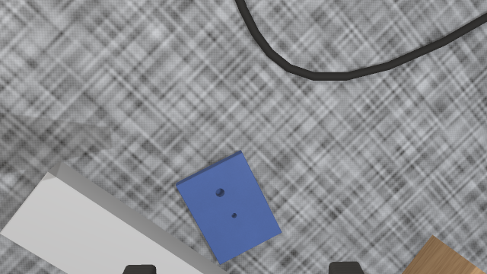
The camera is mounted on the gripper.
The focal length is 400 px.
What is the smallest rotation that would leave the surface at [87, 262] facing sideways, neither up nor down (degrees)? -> 90
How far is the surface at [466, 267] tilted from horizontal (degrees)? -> 90
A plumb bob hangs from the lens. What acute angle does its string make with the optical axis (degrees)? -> 15
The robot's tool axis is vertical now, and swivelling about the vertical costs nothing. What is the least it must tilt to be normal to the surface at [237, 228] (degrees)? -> 0
